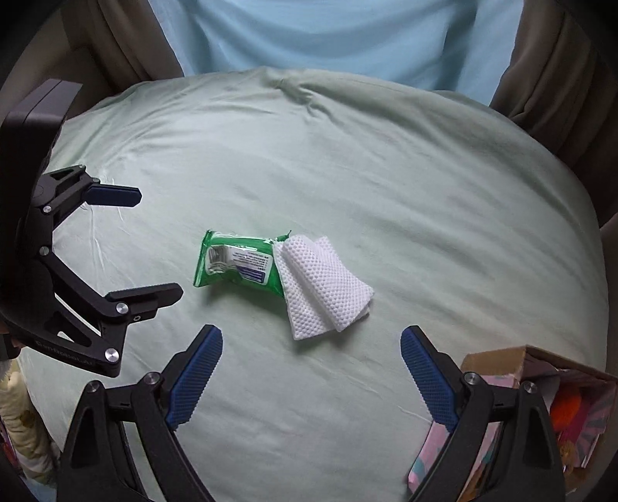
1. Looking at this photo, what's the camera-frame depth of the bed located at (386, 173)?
29.8 cm.
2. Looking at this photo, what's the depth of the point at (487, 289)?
22.7 cm.
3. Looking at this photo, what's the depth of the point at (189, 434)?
18.9 cm.
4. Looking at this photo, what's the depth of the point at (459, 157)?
29.8 cm.
